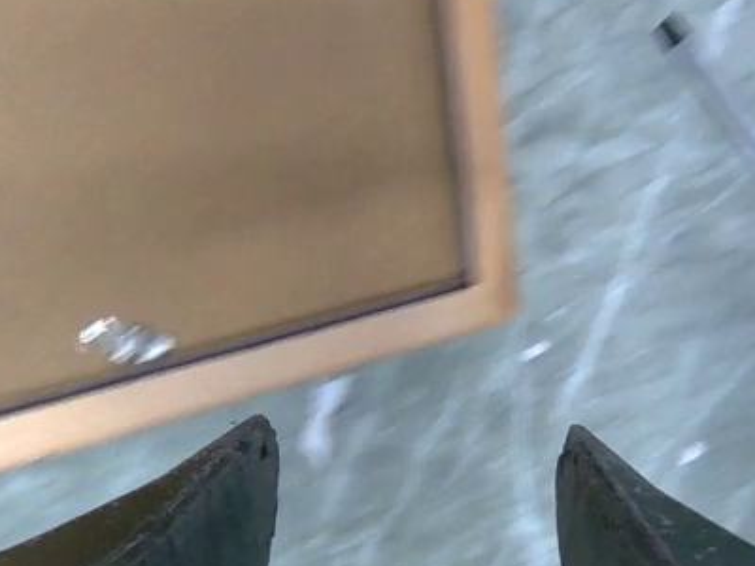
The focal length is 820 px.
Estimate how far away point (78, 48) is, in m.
0.20
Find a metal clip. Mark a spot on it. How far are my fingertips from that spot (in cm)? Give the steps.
Where the fingertips would meet: pixel (417, 436), depth ≈ 14.9 cm
Metal clip: pixel (127, 344), depth ≈ 23.1 cm
Ahead = object depth - fingertip depth = 23.1 - 14.9 = 8.2 cm
Right of the fingertips ≈ -8.6 cm
Down from the fingertips ≈ -1.6 cm
Straight-line distance = sqrt(ahead^2 + right^2 + down^2) = sqrt(8.2^2 + (-8.6)^2 + (-1.6)^2) = 12.0 cm
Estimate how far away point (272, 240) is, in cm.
24.1
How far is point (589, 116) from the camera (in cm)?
28.9
